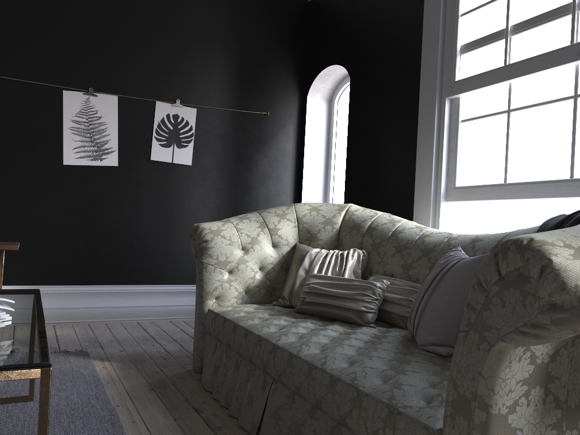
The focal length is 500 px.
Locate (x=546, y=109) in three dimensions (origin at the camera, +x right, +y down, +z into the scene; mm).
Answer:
(1478, -682, 2889)

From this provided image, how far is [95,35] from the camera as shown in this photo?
15.0 feet

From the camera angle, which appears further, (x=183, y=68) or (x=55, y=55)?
(x=183, y=68)

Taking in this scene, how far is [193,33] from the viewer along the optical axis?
499 cm

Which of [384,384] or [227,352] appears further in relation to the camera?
[227,352]

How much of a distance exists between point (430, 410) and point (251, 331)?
3.95 feet

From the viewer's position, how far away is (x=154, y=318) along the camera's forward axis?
4.83 meters

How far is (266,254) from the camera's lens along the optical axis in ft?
10.9

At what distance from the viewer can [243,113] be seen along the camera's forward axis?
5.25m

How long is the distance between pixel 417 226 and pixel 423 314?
3.34ft

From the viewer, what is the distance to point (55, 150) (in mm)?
4436

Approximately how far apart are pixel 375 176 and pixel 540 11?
1.80 m

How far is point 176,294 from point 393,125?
2.60m

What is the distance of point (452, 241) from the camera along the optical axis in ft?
8.96

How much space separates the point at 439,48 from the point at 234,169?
2.43 m

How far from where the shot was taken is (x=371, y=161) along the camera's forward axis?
14.4 ft

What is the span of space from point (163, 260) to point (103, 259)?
55 cm

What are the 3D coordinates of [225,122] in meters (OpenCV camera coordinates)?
(-0.66, -1.08, 5.16)

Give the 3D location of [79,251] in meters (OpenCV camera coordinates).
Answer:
(-1.90, 0.21, 4.54)

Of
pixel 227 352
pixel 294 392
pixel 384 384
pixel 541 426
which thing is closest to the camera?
pixel 541 426

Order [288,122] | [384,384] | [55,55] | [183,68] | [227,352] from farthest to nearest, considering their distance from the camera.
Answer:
1. [288,122]
2. [183,68]
3. [55,55]
4. [227,352]
5. [384,384]

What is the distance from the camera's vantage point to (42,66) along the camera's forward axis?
4373 millimetres

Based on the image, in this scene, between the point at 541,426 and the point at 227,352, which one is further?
the point at 227,352
